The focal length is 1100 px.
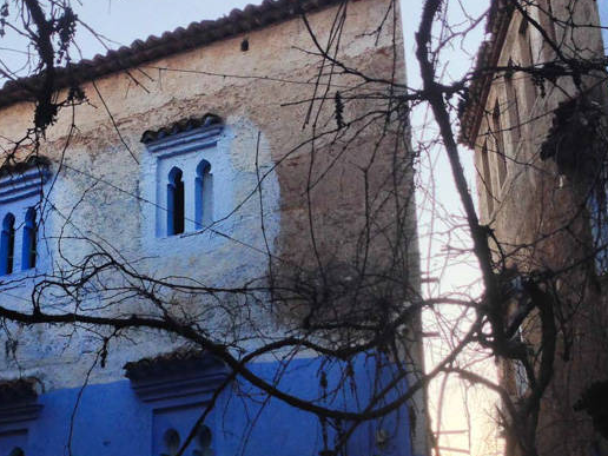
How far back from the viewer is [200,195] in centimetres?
1453

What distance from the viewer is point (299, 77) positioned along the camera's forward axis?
14.4 meters

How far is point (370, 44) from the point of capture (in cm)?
1404

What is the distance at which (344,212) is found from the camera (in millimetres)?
13510

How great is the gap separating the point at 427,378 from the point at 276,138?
30.0ft

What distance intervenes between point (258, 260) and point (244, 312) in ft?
2.18

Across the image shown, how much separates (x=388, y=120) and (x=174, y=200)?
30.4ft

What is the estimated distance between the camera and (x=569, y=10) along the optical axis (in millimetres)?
5642

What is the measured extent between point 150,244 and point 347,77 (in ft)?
10.9

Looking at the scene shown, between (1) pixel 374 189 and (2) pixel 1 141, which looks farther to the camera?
(2) pixel 1 141

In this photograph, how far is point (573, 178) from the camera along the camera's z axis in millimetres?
11948

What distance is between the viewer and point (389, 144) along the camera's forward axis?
1356 cm

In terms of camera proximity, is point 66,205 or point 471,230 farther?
point 66,205

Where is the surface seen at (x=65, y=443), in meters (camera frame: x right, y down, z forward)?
(-2.95, 2.67, 13.41)

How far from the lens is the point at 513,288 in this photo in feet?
22.6

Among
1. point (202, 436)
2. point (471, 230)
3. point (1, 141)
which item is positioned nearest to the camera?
point (471, 230)

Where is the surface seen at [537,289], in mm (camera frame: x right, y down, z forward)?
(1155, 306, 5603)

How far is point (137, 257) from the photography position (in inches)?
564

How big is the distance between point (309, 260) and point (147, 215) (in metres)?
2.40

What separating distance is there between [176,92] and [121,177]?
138 cm

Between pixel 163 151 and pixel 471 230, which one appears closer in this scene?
pixel 471 230

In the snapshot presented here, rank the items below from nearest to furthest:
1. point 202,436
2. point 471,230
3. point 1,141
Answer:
1. point 471,230
2. point 202,436
3. point 1,141

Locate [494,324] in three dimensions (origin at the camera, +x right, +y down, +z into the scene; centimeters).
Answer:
(95, 49, 565)
